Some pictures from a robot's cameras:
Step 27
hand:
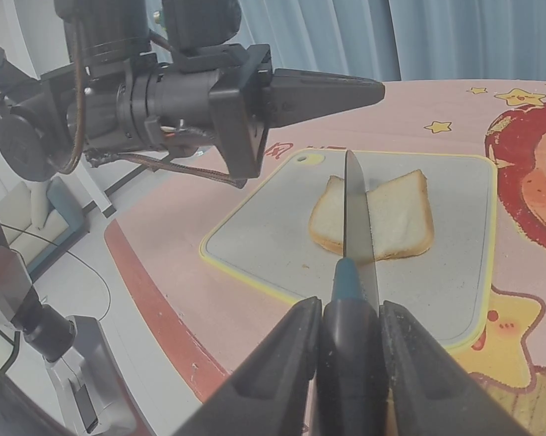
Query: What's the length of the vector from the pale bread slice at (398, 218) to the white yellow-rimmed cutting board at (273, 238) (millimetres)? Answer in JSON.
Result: {"value_mm": 111}
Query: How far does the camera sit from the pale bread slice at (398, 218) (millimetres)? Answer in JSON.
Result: {"value_mm": 181}
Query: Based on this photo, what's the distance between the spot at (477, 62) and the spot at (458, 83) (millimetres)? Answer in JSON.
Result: {"value_mm": 562}
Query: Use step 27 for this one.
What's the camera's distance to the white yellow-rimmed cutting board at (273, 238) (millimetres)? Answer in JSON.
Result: {"value_mm": 239}
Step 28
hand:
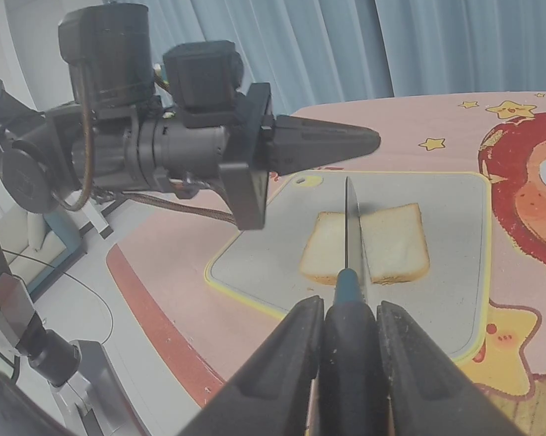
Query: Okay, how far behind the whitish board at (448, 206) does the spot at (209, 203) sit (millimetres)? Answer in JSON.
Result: {"value_mm": 218}
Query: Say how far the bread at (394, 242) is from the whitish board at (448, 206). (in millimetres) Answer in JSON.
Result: {"value_mm": 66}
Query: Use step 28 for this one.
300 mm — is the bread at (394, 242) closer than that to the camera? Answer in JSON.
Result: {"value": true}
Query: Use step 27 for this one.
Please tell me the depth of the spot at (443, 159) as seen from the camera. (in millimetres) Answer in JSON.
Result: {"value_mm": 218}
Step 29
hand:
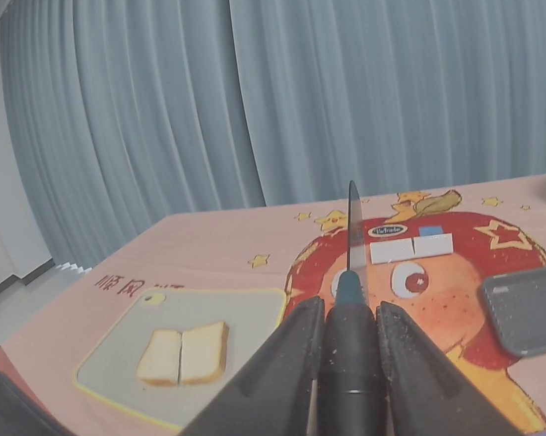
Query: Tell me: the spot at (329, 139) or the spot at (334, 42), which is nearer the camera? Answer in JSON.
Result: {"value": "spot at (334, 42)"}
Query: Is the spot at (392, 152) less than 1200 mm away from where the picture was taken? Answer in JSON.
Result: {"value": true}
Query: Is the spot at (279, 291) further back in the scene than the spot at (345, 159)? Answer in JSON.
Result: {"value": false}
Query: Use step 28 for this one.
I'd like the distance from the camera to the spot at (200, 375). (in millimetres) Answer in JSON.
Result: {"value_mm": 190}
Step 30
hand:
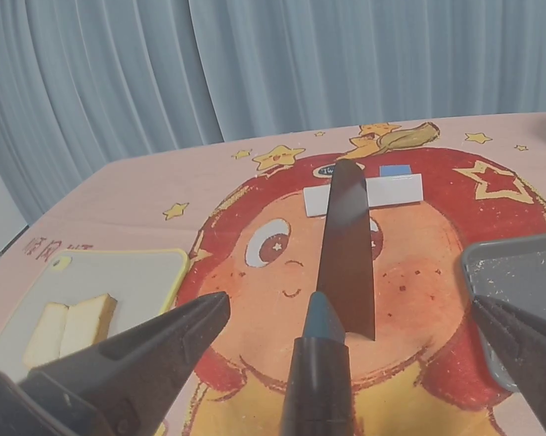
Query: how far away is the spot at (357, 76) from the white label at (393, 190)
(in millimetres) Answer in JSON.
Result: {"value_mm": 747}
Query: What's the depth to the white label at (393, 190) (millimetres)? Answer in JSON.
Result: {"value_mm": 222}
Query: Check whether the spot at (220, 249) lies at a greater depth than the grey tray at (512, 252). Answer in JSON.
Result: {"value": true}
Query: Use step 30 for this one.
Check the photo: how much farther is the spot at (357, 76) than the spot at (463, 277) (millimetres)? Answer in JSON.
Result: {"value_mm": 632}
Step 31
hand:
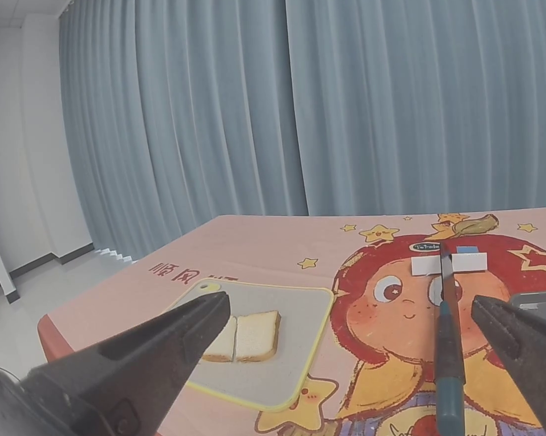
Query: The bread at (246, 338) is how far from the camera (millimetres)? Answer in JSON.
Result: {"value_mm": 317}
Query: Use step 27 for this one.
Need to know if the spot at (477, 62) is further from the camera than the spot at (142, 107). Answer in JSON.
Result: {"value": true}
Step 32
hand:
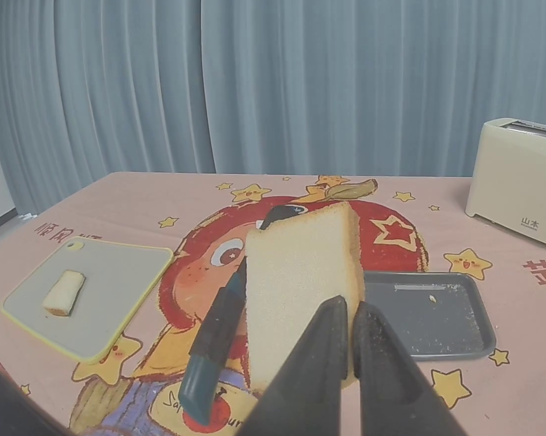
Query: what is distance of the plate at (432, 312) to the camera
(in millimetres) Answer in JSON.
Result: {"value_mm": 223}
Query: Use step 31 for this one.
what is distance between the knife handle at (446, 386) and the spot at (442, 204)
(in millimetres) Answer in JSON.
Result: {"value_mm": 990}
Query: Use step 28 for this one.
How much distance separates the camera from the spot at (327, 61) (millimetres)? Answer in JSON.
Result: {"value_mm": 1022}
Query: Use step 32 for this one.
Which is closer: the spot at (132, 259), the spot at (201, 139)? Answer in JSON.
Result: {"value": "spot at (132, 259)"}
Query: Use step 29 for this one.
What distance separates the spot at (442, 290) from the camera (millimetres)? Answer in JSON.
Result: {"value_mm": 252}
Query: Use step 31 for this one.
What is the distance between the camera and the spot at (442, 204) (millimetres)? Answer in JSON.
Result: {"value_mm": 929}
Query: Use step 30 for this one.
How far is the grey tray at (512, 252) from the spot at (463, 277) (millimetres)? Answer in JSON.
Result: {"value_mm": 44}
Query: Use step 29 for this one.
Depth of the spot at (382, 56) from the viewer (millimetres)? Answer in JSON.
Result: {"value_mm": 786}
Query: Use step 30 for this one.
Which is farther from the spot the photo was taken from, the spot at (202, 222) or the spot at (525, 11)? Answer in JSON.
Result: {"value": "spot at (525, 11)"}
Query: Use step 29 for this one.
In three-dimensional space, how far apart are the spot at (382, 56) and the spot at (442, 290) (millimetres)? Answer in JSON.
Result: {"value_mm": 900}
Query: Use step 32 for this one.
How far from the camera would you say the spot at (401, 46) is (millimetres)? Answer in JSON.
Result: {"value_mm": 714}
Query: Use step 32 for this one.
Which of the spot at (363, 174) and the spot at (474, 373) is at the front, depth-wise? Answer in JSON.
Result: {"value": "spot at (474, 373)"}
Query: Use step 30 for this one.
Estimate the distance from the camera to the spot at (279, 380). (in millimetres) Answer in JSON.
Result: {"value_mm": 147}
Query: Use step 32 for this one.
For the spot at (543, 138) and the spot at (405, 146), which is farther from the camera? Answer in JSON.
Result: {"value": "spot at (405, 146)"}
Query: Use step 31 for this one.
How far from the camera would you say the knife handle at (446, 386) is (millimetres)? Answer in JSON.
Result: {"value_mm": 147}
